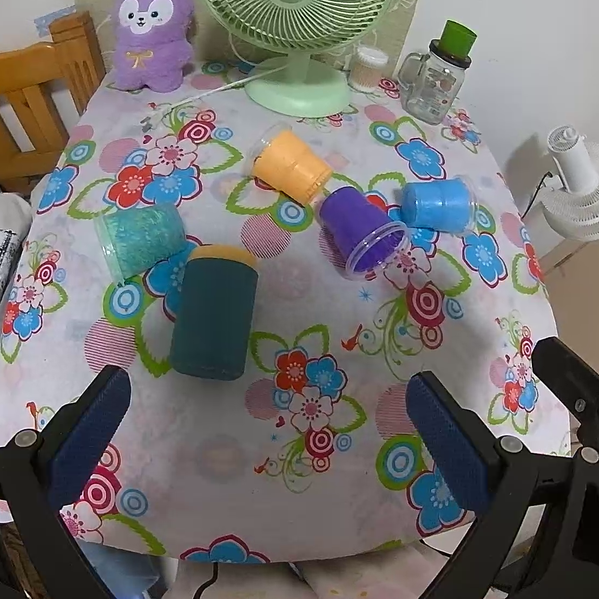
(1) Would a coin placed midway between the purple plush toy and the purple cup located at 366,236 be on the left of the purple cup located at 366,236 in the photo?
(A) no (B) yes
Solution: B
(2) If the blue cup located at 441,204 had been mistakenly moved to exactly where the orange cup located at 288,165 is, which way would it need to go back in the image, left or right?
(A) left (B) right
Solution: B
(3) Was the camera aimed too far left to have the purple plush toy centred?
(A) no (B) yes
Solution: A
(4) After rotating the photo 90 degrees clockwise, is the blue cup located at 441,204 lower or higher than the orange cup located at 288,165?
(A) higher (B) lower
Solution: B
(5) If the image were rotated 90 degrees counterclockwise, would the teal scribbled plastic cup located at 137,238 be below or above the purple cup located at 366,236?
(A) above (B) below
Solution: B
